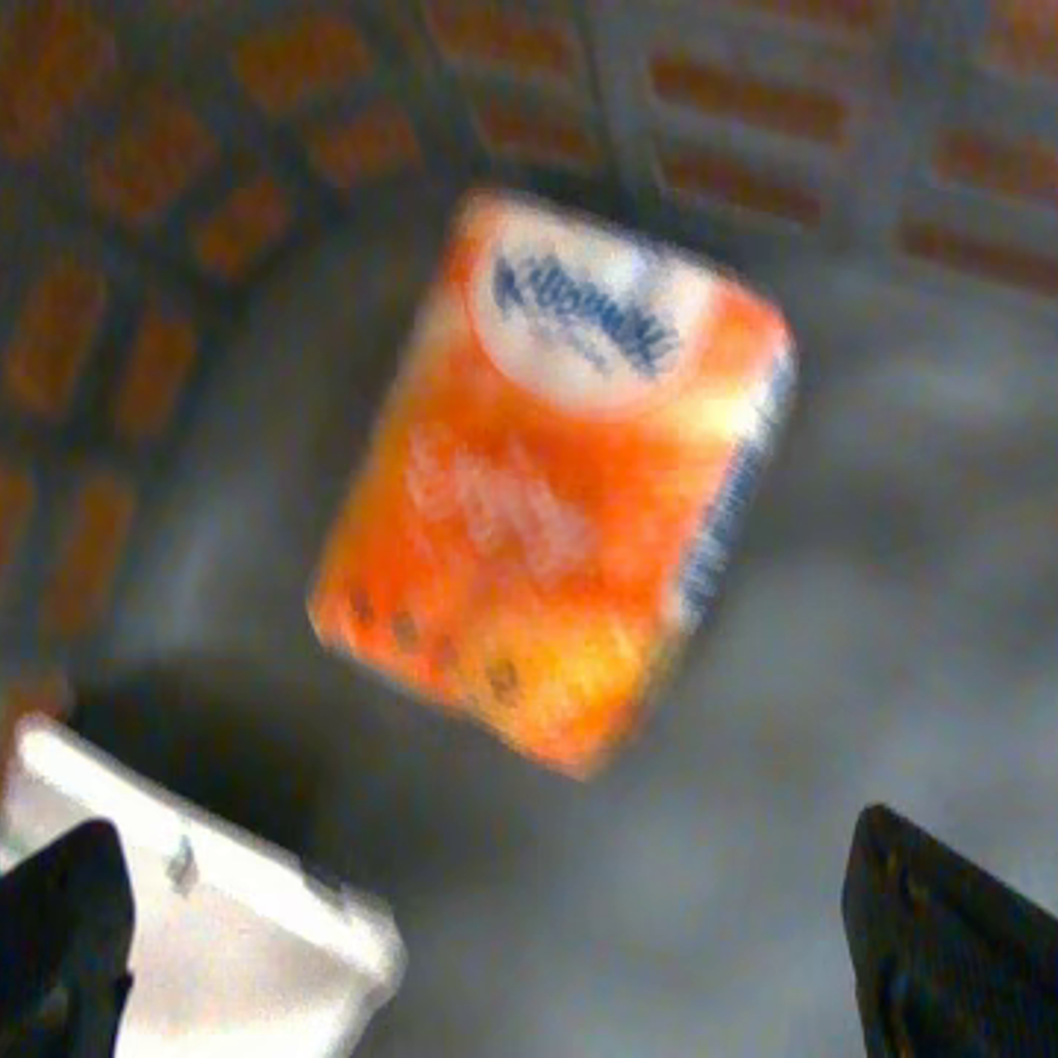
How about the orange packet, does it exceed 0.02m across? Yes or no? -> Yes.
